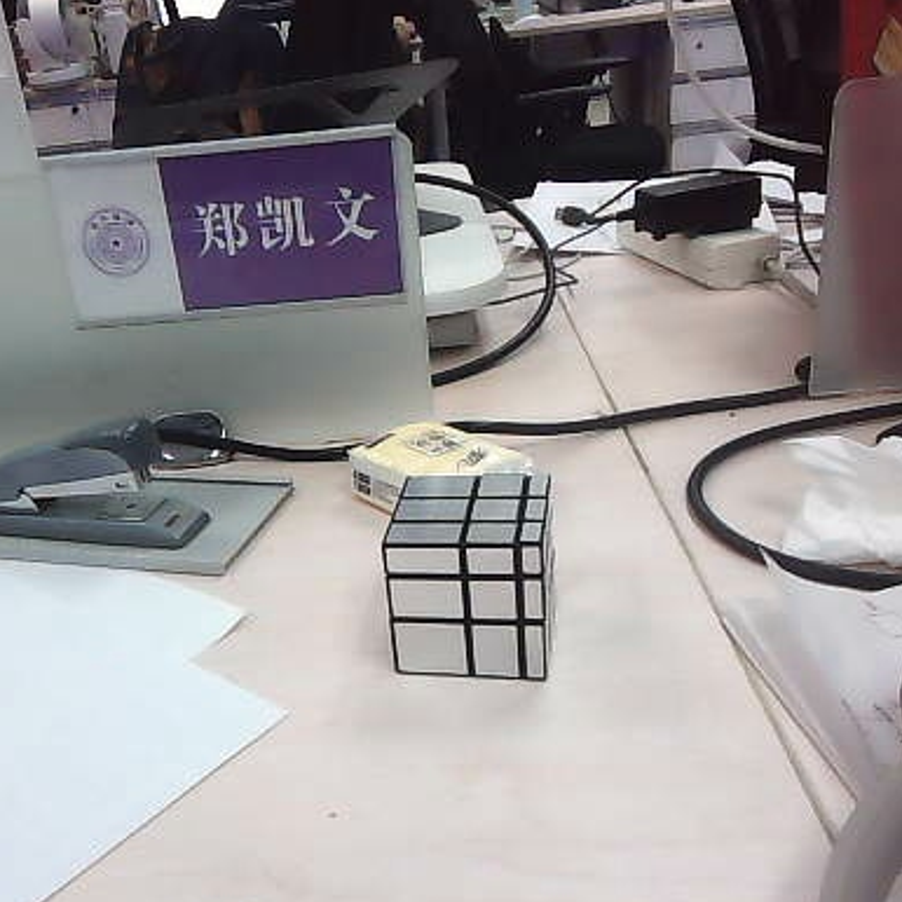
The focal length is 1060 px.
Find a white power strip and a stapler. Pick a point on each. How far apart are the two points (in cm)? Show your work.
White power strip: pixel (727, 261), depth ≈ 78.1 cm
Stapler: pixel (76, 486), depth ≈ 52.4 cm
Offset across the image ≈ 45.0 cm
Depth offset = 78.1 − 52.4 = 25.7 cm
Distance = √(offset across the image² + depth offset²) = √(45.0² + 25.7²) = 51.8 cm
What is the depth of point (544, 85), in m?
3.676
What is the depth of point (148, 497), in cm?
53.9
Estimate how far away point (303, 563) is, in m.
0.493
